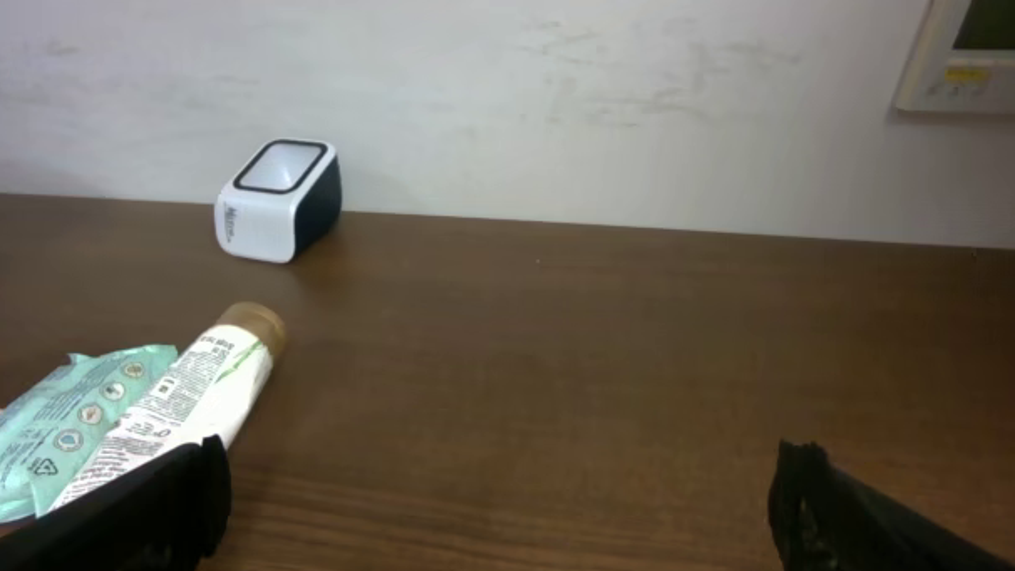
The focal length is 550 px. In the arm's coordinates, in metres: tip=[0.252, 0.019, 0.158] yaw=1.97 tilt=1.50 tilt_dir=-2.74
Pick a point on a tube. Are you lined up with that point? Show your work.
Tube: at (193, 407)
Going straight down, the gripper lands: below the image
Offset right in the image ≈ -0.162 m
Offset up in the image ≈ 0.161 m
Image right, in the arm's axes = (cos(yaw), sin(yaw)) = (cos(1.97), sin(1.97)) = (-0.389, 0.921)
Image up, in the arm's axes = (-sin(yaw), cos(yaw)) = (-0.921, -0.389)
Move = offset right × image right + offset up × image up = -0.162 × (-0.389, 0.921) + 0.161 × (-0.921, -0.389) = (-0.085, -0.212) m
Target = tip + move = (0.252, 0.019) + (-0.085, -0.212) = (0.167, -0.193) m
Length of the move = √((-0.085)² + (-0.212)²) = 0.228 m
Lined up (within 0.02 m)? 0.228 ≥ 0.02, so no
